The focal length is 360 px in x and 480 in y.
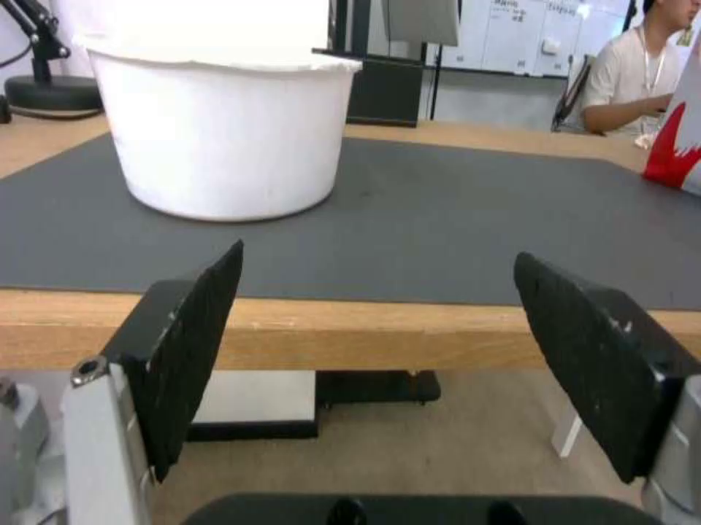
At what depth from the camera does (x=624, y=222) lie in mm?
381

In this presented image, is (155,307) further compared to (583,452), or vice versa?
(583,452)

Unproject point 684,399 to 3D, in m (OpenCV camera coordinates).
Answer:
(0.068, 0.021, 0.071)

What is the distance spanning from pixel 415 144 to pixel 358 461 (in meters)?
0.763

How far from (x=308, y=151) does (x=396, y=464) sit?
0.944 m

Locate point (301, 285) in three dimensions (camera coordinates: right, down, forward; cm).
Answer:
(-3.2, 1.1, 23.5)

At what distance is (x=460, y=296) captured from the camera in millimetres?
241

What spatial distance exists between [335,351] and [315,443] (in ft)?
3.114

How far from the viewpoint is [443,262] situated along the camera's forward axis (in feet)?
0.906

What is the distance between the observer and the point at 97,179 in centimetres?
33.5

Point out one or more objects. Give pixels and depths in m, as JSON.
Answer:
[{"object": "bowl", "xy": [227, 139], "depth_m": 0.253}]

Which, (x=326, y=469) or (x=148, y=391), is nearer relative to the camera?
(x=148, y=391)

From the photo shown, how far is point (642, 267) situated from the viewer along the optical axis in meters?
0.299

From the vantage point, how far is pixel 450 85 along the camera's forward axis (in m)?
3.017

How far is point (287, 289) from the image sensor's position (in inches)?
9.08

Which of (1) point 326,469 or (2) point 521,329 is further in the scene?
(1) point 326,469

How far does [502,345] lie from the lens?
0.225 metres

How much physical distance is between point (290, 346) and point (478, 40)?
9.945ft
